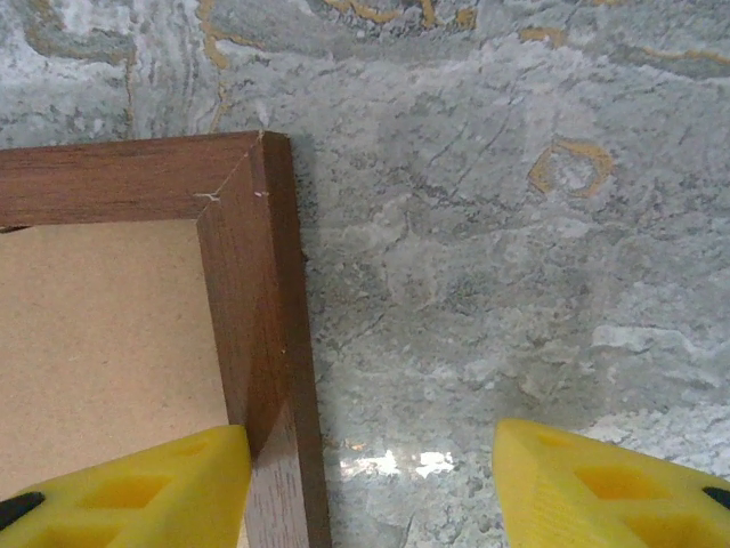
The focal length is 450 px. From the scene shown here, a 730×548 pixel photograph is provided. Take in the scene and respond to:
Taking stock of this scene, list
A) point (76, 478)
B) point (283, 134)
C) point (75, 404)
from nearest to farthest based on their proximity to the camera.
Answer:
point (76, 478), point (283, 134), point (75, 404)

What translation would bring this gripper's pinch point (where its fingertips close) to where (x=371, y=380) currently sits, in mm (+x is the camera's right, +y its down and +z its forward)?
(0, -11, 10)

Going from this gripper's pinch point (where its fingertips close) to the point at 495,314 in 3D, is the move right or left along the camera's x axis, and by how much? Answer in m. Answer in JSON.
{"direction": "right", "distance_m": 0.026}

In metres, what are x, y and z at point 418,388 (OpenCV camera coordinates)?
(0.012, 0.026, 0.102)

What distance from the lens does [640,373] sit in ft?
0.303

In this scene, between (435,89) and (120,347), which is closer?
(435,89)

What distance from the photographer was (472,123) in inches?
3.34

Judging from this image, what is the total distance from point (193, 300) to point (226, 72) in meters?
0.049

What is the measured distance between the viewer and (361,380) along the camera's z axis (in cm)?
10.3

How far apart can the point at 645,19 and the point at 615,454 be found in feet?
0.243

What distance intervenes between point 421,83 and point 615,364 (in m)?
0.070

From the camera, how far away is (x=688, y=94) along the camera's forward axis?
7.8 centimetres

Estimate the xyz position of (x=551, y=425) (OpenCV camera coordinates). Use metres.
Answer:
(0.041, 0.034, 0.099)

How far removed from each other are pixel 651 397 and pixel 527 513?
0.040m

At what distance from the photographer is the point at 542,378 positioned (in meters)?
0.096

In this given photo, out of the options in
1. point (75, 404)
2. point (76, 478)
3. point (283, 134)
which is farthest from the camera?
point (75, 404)

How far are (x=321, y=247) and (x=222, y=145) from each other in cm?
2.9

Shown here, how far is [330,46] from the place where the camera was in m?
0.085

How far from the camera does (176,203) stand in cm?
8.4

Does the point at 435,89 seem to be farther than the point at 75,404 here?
No

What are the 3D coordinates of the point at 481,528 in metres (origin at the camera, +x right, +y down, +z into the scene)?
(0.028, 0.062, 0.109)

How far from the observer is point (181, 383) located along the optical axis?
0.343 ft

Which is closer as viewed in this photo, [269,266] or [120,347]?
[269,266]

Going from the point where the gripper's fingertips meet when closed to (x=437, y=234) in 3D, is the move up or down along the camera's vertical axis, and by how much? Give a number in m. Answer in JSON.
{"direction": "up", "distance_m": 0.044}

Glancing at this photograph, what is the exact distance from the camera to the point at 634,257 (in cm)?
8.7

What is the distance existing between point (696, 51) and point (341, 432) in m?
0.104

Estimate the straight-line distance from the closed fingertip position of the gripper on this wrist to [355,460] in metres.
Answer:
0.020
